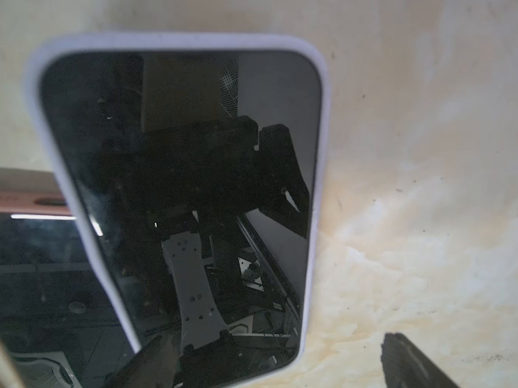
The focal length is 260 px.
offset to the lilac phone seen at (180,186), gripper frame: left: 1.4 in, then up: 1.9 in, then forward: 0.7 in
